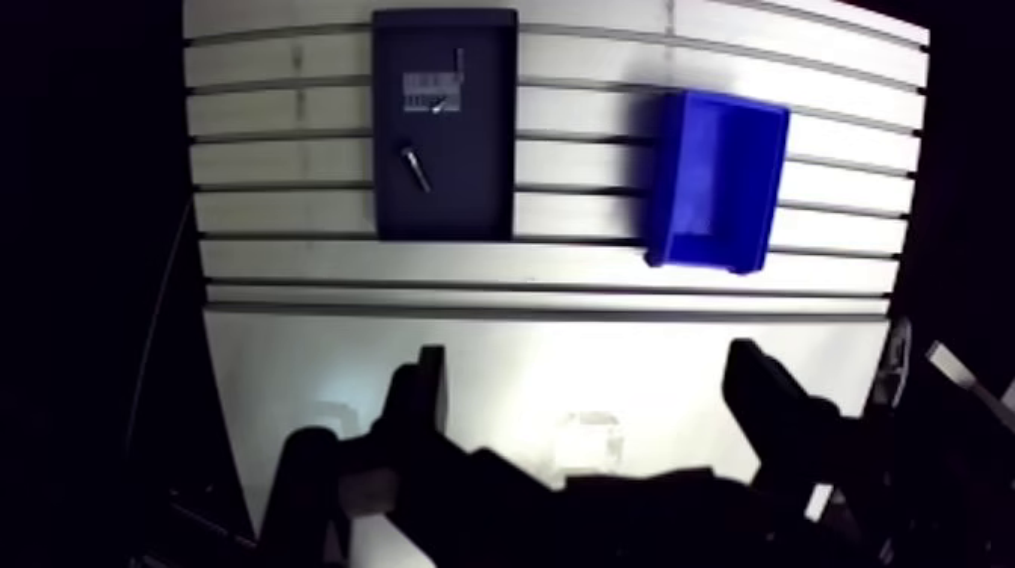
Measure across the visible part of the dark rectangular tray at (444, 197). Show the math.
True size ≈ 12.6 cm
Edges: (373, 124), (514, 124)
Size in pixels = 514 - 373 = 141 px
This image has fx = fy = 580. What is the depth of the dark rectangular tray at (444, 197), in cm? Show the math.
Depth = focal length * true size / size in pixels = 580 * 12.6 / 141 = 51.8 cm
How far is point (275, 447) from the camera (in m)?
0.627
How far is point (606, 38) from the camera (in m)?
0.486
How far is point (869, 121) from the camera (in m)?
0.513
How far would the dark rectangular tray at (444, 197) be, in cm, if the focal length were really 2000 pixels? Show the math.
Depth = focal length * true size / size in pixels = 2000 * 12.6 / 141 = 178.7 cm
